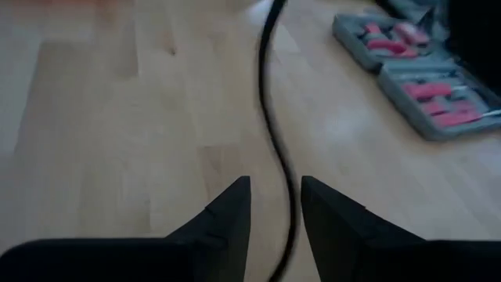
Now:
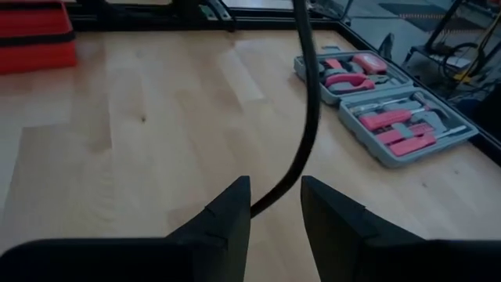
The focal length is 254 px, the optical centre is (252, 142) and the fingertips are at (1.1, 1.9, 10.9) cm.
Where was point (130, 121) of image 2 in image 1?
[159, 52]
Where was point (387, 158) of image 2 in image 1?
[428, 129]
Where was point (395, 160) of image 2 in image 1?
[437, 132]
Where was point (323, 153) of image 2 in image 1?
[359, 115]
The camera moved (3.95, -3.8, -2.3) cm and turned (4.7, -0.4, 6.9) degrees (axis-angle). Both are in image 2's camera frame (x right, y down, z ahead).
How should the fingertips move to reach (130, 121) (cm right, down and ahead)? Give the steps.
Same point in image 1: (159, 52)
Lens distortion: small
Corrected for the turn = (159, 52) rotated by (-4.7, 0.4, -6.9) degrees = (155, 86)
Shift in y = 86 - 121 = -35 px
Pixels from centre = 86 - 142 = -56 px
Depth = (focal length · move down - pixels from centre · move ahead) / shift = (254 · (-3.8) - (-56) · (-2.3)) / (-35) = (-965.2 - 128.8) / (-35) = -1094 / (-35) = 31.3 cm
Right of the camera ≈ -15.2 cm
Down from the camera ≈ -2.5 cm
From the fingertips = (right, down, depth) - fingertips = (-15.2, -2.5, 31.3) - (1.1, 1.9, 10.9) = (-16.3, -4.4, 20.4) cm
Between the fingers? no
